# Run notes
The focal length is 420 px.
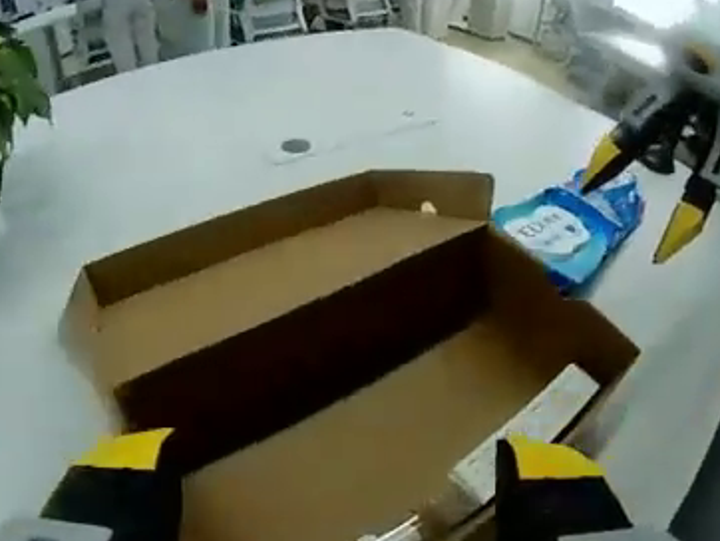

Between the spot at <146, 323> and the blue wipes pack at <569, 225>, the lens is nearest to the spot at <146, 323>.
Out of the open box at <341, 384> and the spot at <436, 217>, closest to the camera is the open box at <341, 384>.
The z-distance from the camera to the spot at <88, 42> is 207.6 cm.
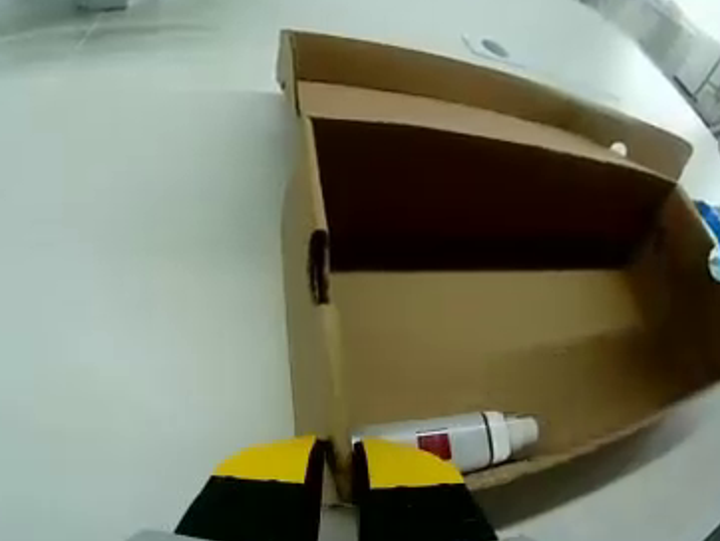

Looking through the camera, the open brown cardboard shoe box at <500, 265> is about 27.5 cm away.
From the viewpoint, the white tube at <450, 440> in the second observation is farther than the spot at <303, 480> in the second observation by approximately 9.1 cm.
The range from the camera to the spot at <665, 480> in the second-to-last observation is 24.1 cm.
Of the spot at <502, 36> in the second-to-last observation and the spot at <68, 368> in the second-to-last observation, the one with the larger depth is the spot at <502, 36> in the second-to-last observation.
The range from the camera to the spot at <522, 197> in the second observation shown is 24.1 cm.
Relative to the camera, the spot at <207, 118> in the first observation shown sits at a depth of 61.0 cm.
